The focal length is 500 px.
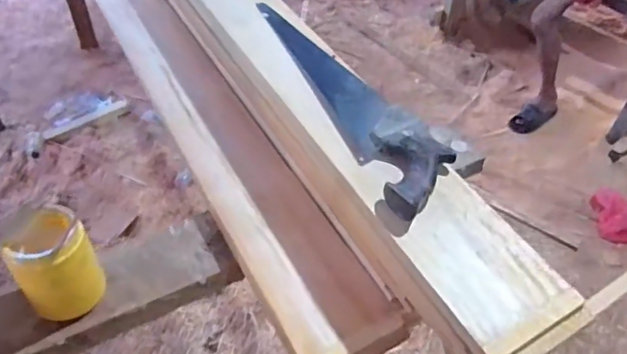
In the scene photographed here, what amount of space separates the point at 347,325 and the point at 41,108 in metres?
2.10

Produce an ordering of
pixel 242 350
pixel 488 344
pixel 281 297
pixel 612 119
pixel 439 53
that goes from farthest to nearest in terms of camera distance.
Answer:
pixel 439 53
pixel 612 119
pixel 242 350
pixel 281 297
pixel 488 344

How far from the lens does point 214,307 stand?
1.64m

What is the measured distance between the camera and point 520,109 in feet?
7.61

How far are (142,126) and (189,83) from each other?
129.5 centimetres

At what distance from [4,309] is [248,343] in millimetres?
895

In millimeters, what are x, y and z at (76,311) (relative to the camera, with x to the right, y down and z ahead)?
(-321, 182, 721)

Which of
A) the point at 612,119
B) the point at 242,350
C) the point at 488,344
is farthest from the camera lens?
the point at 612,119

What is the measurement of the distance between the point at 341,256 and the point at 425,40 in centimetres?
225.0

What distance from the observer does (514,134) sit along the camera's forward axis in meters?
2.22

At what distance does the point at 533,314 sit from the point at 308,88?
0.49m

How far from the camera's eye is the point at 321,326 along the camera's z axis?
70.4 cm

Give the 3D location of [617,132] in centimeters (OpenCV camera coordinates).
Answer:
(134.9, -19.8, 211.0)

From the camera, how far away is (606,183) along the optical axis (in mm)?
2012

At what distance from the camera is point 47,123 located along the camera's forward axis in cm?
227.3

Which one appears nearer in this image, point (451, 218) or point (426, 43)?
point (451, 218)

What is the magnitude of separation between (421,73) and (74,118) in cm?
167.3

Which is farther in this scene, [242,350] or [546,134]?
[546,134]

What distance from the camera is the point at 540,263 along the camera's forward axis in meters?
0.61

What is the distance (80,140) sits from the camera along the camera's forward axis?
85.37 inches

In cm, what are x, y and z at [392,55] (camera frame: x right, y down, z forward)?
(43.9, -67.0, 271.2)

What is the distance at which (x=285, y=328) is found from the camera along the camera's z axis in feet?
2.32

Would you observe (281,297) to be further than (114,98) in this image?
No
